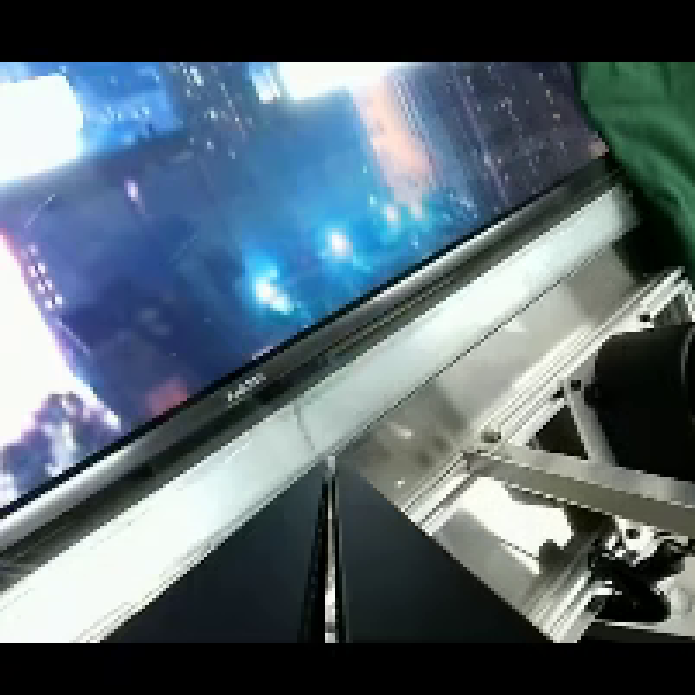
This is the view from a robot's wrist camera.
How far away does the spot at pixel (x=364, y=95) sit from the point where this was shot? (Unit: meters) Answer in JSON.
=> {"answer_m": 0.552}
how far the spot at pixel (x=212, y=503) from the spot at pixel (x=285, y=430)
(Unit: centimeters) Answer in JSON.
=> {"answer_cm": 6.2}
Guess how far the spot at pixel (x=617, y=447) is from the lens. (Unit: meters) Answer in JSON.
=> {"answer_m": 0.642}
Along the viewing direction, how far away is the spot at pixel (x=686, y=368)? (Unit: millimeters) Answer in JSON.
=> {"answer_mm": 595}
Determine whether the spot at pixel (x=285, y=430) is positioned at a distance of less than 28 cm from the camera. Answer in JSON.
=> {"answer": false}
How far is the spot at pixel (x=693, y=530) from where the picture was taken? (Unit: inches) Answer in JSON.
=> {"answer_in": 14.8}
